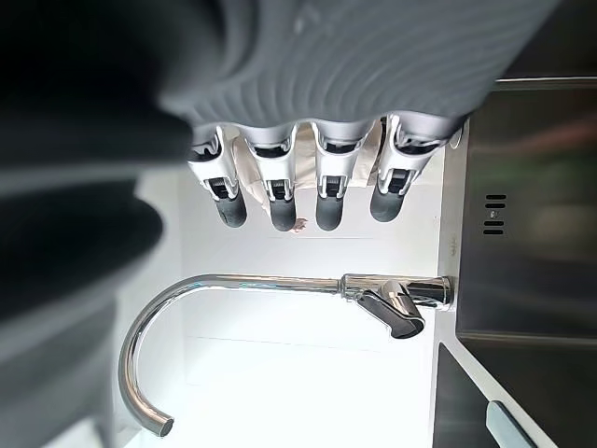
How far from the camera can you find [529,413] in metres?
0.205

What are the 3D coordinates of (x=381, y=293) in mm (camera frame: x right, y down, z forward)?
(114, 65, 346)

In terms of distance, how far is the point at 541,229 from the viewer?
354mm

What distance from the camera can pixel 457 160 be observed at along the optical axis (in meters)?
0.370

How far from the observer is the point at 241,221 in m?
0.182

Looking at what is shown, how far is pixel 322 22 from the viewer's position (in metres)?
0.042

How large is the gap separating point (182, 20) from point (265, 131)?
4.4 cm

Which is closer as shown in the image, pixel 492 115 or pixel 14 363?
pixel 14 363

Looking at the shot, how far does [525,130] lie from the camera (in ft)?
1.103

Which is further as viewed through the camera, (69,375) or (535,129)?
(535,129)

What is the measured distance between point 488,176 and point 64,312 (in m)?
0.424

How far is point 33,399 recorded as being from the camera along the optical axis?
0.064 metres

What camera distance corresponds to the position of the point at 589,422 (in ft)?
0.636

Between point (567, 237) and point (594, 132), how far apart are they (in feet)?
0.394

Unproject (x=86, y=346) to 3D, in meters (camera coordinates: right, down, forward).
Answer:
(-0.048, 0.026, 0.071)

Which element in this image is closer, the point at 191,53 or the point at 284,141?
the point at 191,53

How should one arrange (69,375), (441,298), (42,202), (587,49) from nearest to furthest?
(42,202), (69,375), (587,49), (441,298)

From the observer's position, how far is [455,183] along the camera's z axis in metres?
0.376

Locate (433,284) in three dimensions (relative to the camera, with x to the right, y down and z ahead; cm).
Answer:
(19.3, 5.9, 38.3)

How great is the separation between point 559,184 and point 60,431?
476 millimetres

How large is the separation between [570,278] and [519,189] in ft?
0.403

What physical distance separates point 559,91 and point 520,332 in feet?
0.911

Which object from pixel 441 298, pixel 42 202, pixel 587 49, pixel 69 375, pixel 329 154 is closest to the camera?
pixel 42 202
